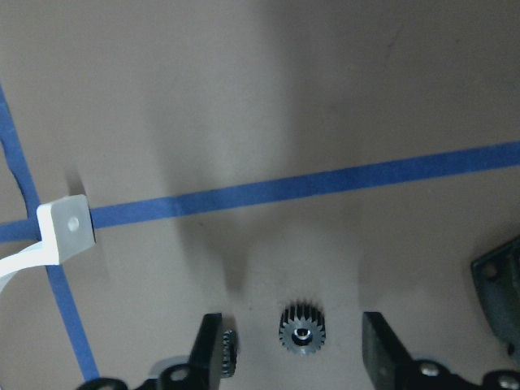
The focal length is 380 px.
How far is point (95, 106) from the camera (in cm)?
16.7
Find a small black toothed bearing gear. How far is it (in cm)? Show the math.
Location: (302, 322)
Edge pixels: (302, 303), (302, 354)
Span in the image = 354 - 303 = 51 px
True span ≈ 2.5 cm
Depth = focal length * true span / span in the image = 380 * 2.5 / 51 = 18.6 cm
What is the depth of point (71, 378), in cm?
21.0
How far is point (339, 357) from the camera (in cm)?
19.5
